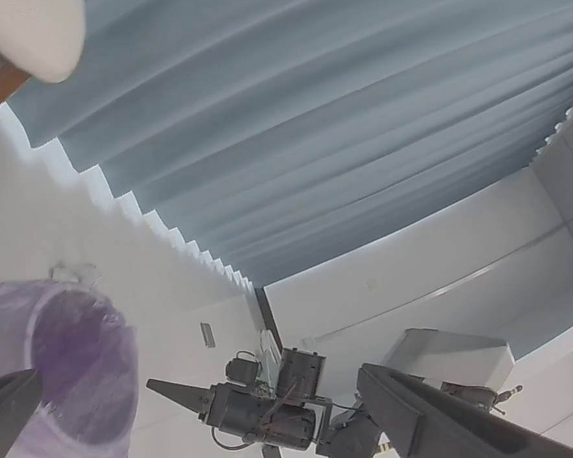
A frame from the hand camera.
### Let me know the depth of the spot at [438, 311]. Use m. Return JSON.
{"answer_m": 2.766}

### Determine whether the spot at [120, 256] is located at a distance greater than 2 meters from the camera. Return JSON.
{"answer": false}

### how much behind the spot at [216, 411] is the spot at [139, 367]
Use m. Return JSON.
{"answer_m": 0.519}

### Of the spot at [292, 72] and the spot at [451, 68], which sits deeper in the scene? Return JSON.
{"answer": "spot at [451, 68]"}

